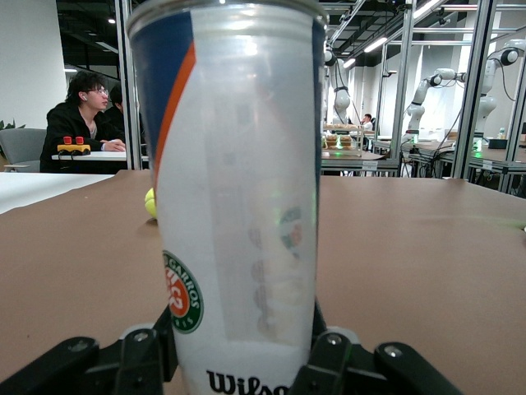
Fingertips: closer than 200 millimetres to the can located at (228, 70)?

Yes.

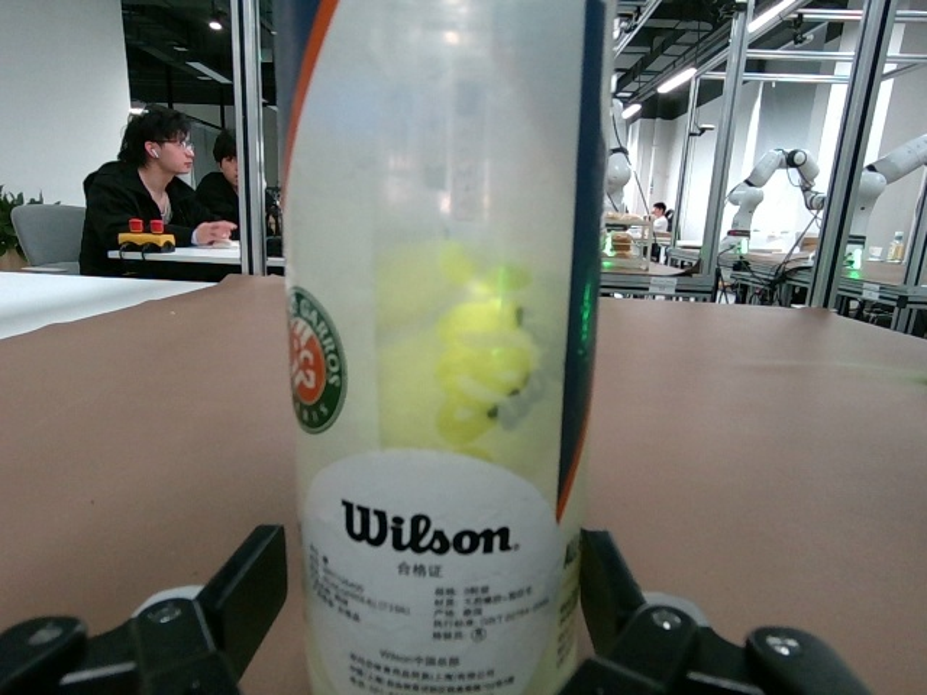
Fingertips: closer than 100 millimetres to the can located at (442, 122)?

No.

